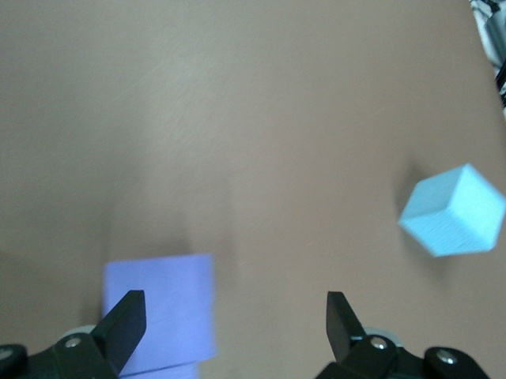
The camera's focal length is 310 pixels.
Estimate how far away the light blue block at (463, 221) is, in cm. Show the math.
Physical span: about 9.4 cm
Edge pixels: (421, 180), (491, 248)
Span in the image = sqrt((491 - 421)^2 + (248 - 180)^2) = 98 px
Depth = focal length * physical span / span in the image = 310 * 9.4 / 98 = 29.7 cm
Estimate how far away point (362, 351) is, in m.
0.10
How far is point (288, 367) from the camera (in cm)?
24.7
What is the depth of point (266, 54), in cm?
32.7
